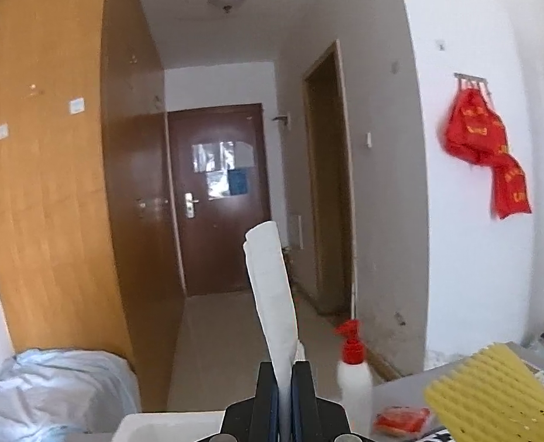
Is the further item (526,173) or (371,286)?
(371,286)

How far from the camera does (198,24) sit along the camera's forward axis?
2685 millimetres

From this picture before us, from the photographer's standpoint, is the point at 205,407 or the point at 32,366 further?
the point at 205,407

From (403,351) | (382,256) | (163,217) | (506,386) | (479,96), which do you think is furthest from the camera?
(163,217)

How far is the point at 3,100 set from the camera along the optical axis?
45.39 inches

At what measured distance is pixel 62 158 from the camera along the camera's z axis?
1233 millimetres

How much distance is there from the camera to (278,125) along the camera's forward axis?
12.667 feet

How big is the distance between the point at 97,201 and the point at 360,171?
55.70 inches

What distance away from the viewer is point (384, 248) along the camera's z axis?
1842 millimetres

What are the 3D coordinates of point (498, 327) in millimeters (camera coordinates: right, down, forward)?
(1168, 505, 1532)

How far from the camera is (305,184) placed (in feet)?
10.304

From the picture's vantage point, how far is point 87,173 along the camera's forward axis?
4.127 feet

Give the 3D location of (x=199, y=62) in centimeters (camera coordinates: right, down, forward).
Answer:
(-78.3, -175.9, 362.7)

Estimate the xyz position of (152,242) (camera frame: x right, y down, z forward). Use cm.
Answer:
(-77.3, 12.2, 224.4)

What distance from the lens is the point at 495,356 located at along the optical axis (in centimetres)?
18.7

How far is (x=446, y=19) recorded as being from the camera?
136.0 cm

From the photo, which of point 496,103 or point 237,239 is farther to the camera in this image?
point 237,239

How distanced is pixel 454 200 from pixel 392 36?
2.689 feet

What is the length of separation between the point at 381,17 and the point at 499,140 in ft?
2.709

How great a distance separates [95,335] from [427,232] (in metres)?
1.456

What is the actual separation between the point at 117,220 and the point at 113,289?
11.63 inches

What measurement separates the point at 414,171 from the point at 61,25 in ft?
5.447

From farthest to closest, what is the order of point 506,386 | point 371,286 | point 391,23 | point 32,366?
point 371,286
point 391,23
point 32,366
point 506,386
